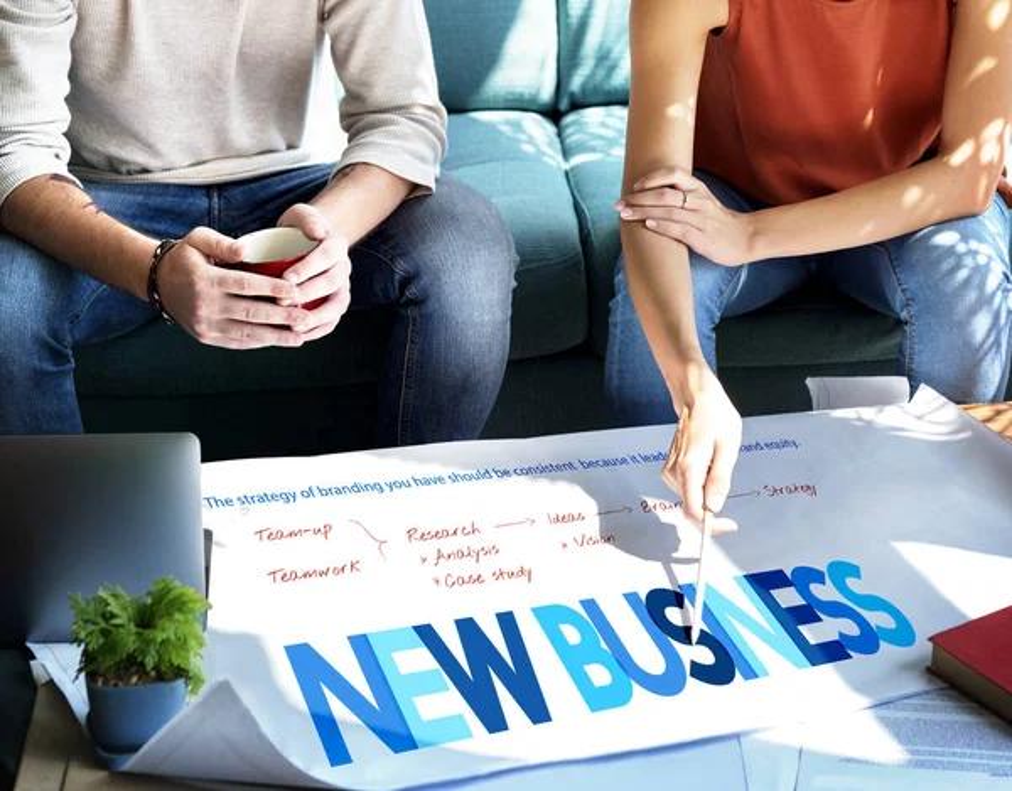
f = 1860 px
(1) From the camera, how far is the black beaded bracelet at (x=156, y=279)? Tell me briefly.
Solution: Depth: 5.3 feet.
